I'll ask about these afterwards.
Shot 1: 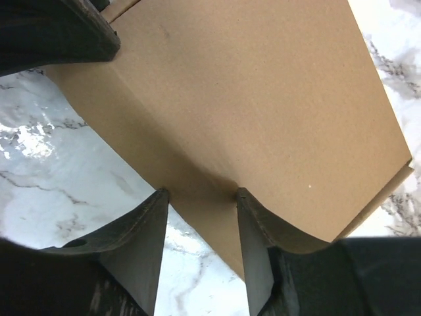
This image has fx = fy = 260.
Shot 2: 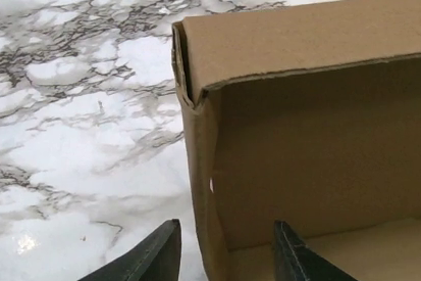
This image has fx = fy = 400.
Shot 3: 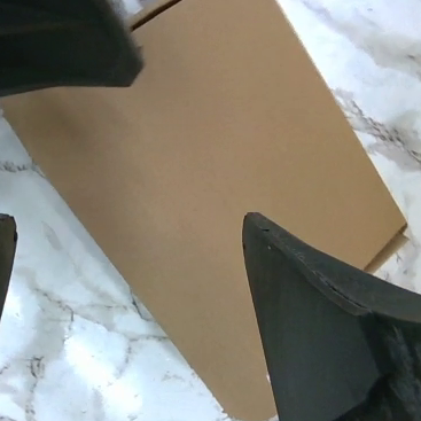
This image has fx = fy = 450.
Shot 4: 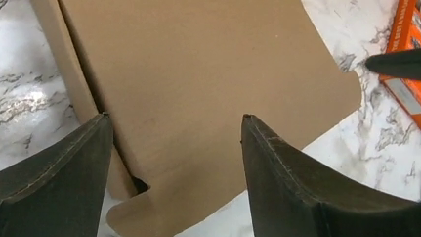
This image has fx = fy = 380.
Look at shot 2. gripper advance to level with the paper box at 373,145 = 21 mm
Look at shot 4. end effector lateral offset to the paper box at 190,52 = 5 mm to the right
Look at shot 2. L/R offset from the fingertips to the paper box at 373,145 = 53 mm to the right
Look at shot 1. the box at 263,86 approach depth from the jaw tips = 46 mm
